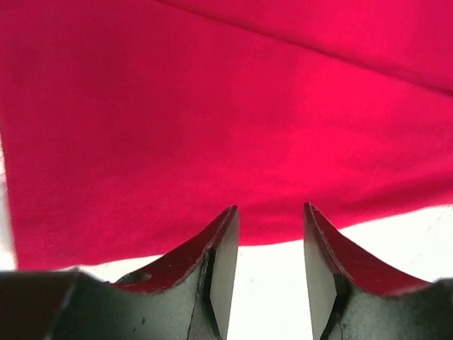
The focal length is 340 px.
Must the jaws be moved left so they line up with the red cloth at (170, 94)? Yes.
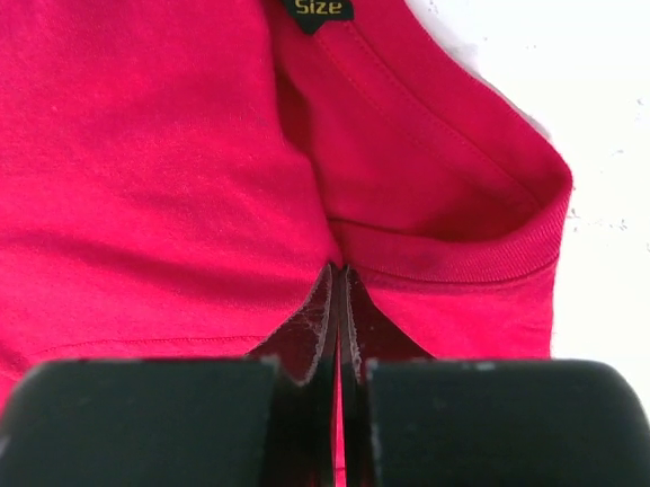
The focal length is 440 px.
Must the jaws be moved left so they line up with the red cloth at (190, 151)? Yes.
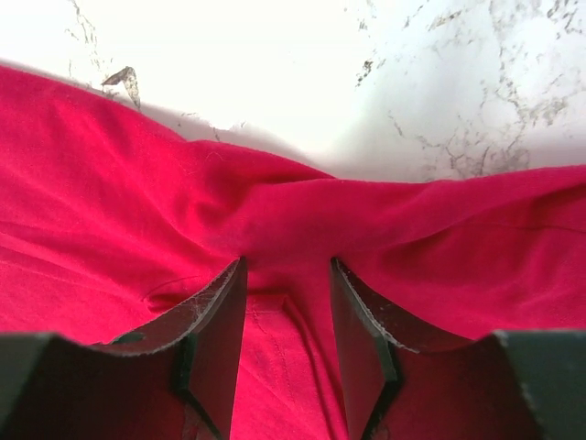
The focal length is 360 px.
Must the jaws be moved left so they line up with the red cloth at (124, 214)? Yes.
